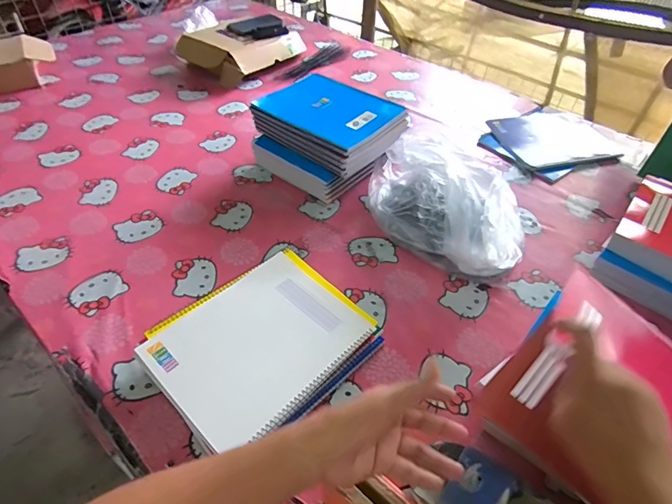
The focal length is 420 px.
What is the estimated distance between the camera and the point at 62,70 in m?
1.213

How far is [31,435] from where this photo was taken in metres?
1.313

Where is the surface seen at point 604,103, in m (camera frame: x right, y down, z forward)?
(1.009, -0.557, 1.576)

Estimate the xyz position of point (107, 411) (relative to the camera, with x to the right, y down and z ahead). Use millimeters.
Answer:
(-284, 198, 521)

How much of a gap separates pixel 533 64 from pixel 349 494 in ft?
5.969

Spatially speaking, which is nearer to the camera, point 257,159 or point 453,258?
point 453,258

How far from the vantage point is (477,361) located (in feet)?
1.963

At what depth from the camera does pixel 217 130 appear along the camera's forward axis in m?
1.002

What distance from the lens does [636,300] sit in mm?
671

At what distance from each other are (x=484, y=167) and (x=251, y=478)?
22.83 inches

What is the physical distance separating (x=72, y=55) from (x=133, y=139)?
612 millimetres

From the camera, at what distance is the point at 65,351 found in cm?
58.1

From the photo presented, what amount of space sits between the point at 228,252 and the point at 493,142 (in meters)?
0.677

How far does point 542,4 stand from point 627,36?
35.1cm

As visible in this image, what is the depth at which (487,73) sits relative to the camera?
1.870 meters

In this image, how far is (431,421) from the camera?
0.389 meters

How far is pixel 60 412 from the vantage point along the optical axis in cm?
134.4

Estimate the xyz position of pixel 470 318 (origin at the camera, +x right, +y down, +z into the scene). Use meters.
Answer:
(0.208, 0.103, 0.650)

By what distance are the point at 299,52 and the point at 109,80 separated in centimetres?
55.2

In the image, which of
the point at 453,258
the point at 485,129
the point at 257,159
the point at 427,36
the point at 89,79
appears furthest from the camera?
the point at 427,36

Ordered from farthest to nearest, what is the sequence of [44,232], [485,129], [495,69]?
[495,69], [485,129], [44,232]
